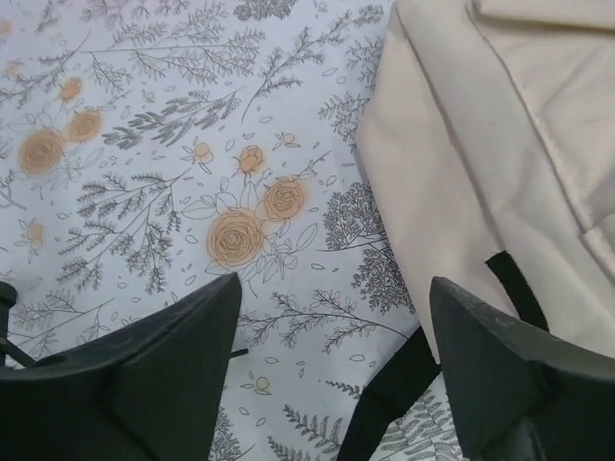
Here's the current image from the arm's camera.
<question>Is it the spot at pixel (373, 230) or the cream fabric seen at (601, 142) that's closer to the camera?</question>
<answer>the cream fabric seen at (601, 142)</answer>
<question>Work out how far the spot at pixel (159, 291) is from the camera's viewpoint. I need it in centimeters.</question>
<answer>28.0 centimeters</answer>
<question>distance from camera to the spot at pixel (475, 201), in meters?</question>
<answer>0.186 meters</answer>
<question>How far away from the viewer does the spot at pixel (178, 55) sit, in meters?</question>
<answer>0.329 meters</answer>
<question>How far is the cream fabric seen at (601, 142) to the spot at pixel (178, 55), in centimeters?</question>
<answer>29.5 centimeters</answer>
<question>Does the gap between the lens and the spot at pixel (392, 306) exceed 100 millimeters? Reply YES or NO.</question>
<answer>YES</answer>
